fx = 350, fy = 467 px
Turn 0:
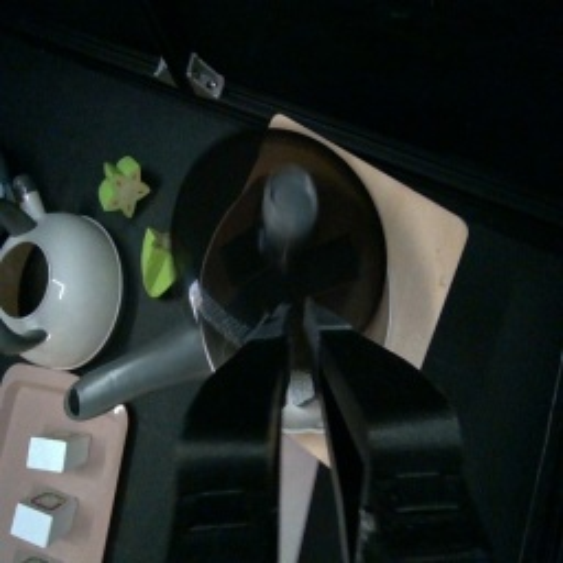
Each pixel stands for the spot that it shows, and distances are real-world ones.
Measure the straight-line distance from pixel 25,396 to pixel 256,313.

Somewhere around 32.7cm.

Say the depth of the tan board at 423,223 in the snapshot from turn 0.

Looks like 23.4cm.

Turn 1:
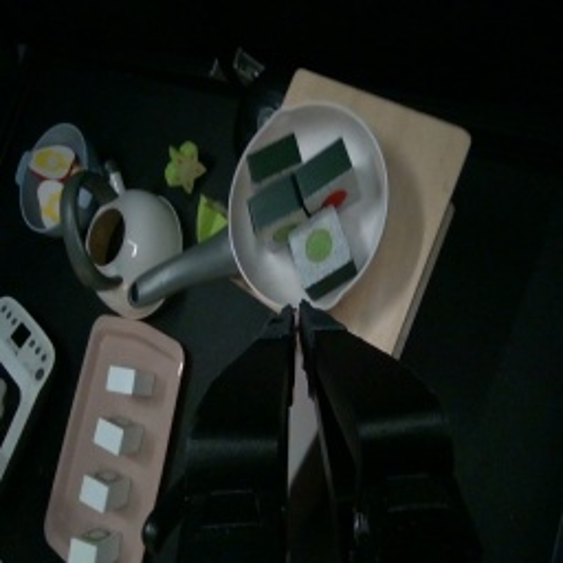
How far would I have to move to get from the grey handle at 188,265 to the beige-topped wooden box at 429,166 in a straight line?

I get 19.0cm.

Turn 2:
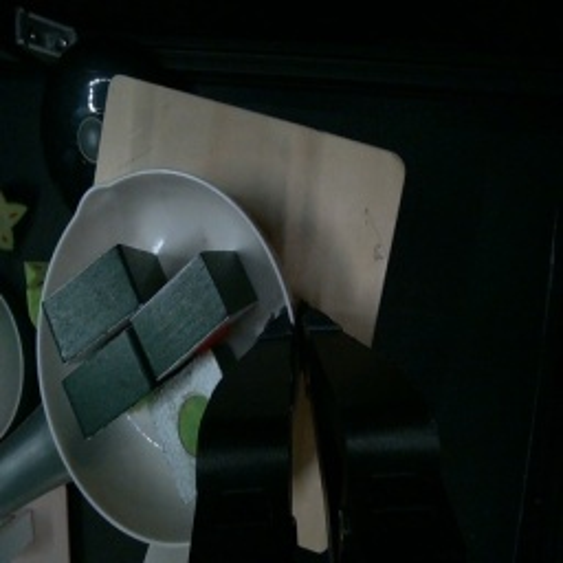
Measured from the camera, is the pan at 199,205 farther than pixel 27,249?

no

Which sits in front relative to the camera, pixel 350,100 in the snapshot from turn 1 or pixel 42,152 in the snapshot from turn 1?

Pixel 350,100 in the snapshot from turn 1 is nearer.

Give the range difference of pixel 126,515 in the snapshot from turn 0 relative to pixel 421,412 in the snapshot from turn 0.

Around 27.8cm deeper.

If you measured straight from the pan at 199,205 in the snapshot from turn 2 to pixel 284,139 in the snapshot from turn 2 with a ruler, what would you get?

Around 4.7cm.

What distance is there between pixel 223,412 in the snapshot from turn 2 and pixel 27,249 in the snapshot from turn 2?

Close to 32.3cm.

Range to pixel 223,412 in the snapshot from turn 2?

Somewhere near 7.6cm.

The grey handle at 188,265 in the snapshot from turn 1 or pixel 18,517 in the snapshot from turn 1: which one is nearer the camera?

Should be the grey handle at 188,265 in the snapshot from turn 1.

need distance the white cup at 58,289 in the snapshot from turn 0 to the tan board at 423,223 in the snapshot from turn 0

Best guess: 31.2cm.

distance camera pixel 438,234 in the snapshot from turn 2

26.2cm, roughly.

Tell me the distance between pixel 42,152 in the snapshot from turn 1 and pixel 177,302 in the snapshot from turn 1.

It comes to 28.0cm.

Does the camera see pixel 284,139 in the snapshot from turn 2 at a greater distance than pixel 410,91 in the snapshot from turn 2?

no

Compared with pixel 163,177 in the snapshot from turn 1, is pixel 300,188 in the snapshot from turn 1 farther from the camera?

no

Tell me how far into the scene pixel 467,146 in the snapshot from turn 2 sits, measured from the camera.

25.6cm, roughly.

